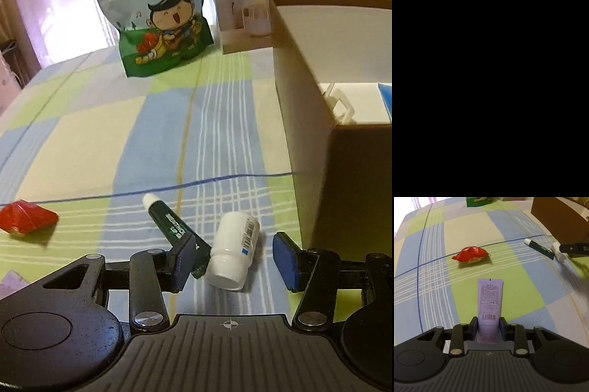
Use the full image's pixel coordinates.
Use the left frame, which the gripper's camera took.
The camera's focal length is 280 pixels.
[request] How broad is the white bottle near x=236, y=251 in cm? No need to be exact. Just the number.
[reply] 3
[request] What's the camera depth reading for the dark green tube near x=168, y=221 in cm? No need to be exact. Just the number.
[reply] 20
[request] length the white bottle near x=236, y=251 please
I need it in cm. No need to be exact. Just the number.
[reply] 5
